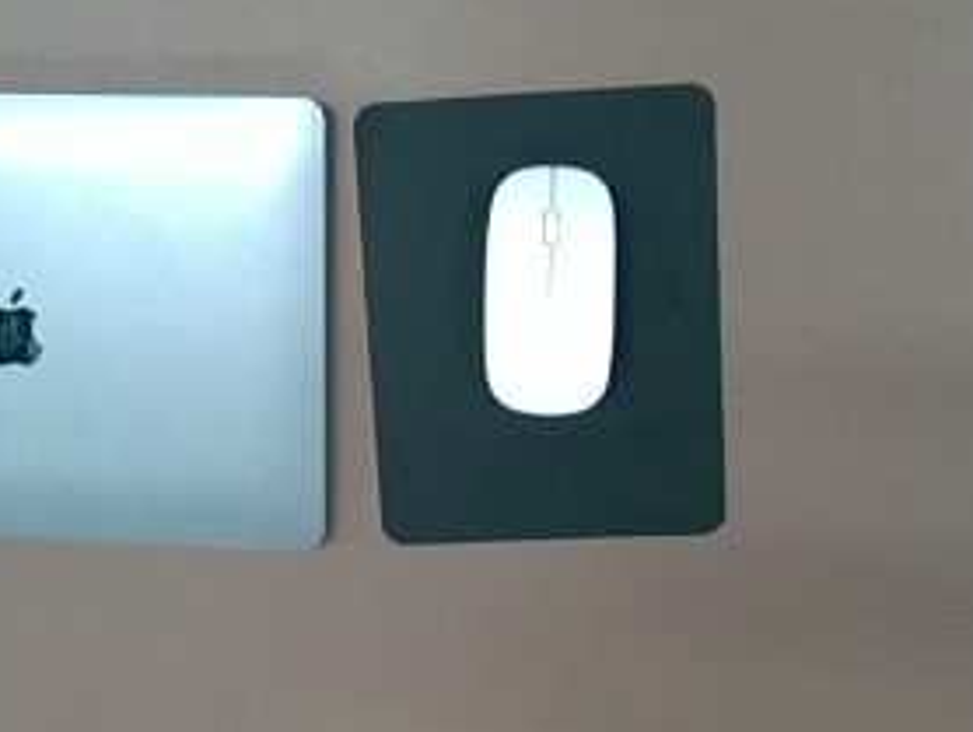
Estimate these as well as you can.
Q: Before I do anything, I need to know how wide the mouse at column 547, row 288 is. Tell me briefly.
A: Just about 5.8 cm.
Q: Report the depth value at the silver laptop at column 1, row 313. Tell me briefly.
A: I'd say 64.2 cm.
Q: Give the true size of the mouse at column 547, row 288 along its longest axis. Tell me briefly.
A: 11.2 cm or so.
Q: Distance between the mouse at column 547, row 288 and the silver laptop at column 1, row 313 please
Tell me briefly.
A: I get 25.9 cm.
